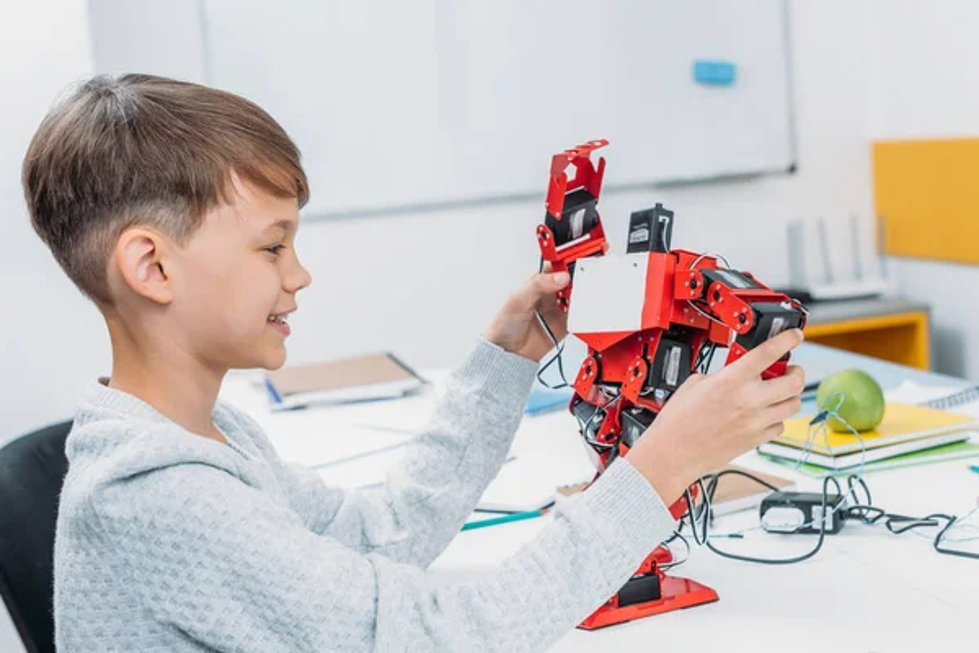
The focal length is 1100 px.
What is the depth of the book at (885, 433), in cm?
151.9
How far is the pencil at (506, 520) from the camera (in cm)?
137.8
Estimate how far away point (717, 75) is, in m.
3.412
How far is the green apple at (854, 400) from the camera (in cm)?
151.6
